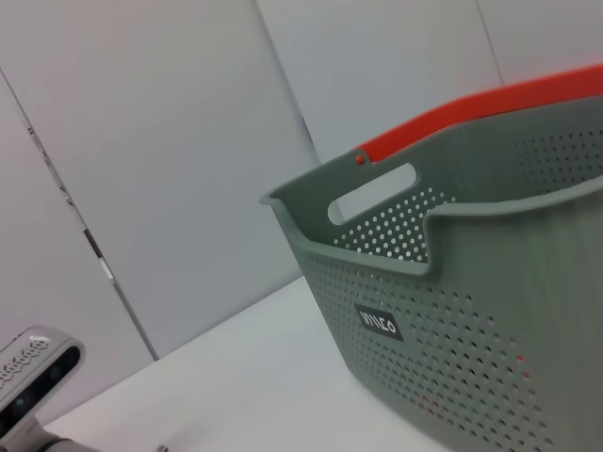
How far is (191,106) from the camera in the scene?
853 millimetres

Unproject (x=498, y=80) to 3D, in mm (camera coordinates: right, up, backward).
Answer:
(196, 151, -589)

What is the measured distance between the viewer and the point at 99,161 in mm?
811

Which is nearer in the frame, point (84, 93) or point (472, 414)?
point (472, 414)

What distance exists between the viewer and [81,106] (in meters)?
0.796

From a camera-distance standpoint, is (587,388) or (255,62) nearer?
(587,388)

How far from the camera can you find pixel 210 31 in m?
0.855

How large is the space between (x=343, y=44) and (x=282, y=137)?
20.2 cm

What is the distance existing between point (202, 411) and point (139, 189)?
34.7cm

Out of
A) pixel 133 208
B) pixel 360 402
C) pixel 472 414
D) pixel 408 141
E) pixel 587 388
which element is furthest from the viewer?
pixel 133 208

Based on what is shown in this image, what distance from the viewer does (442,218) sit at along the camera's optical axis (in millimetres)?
268

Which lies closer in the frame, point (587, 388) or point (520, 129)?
point (587, 388)

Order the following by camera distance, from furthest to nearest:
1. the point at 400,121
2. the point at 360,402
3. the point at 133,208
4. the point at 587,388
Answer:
1. the point at 133,208
2. the point at 400,121
3. the point at 360,402
4. the point at 587,388

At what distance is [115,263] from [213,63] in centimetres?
33.0

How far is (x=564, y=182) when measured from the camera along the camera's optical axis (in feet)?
1.762

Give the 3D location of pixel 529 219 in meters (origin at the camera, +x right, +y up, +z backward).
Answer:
(0.090, 0.003, -0.234)

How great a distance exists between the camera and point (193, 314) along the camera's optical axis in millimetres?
885

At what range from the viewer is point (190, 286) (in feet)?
2.883

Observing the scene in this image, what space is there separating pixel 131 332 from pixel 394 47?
547mm

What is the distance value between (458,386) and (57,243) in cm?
63.3

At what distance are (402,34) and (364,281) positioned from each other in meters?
0.387

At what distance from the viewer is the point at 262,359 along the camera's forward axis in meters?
0.704

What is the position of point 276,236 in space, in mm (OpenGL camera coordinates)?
(-50, -15, -927)
